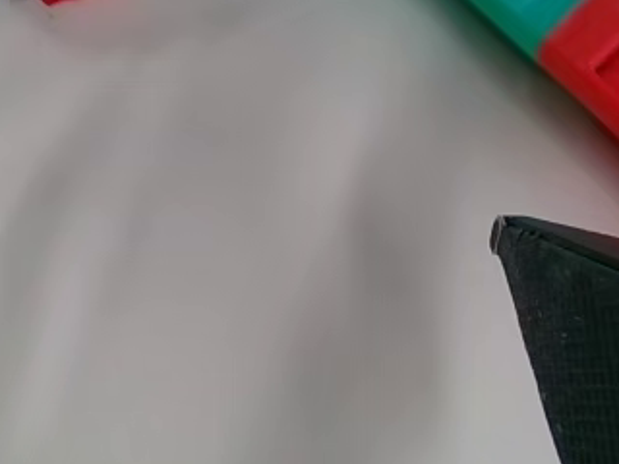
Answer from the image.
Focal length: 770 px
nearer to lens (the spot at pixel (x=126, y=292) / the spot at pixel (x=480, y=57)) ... The spot at pixel (x=126, y=292).
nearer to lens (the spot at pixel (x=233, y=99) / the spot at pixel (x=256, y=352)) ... The spot at pixel (x=256, y=352).
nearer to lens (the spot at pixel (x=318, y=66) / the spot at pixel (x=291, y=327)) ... The spot at pixel (x=291, y=327).
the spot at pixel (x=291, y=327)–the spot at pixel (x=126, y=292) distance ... 3.8 centimeters.
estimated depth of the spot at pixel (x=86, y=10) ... 22.6 centimeters.
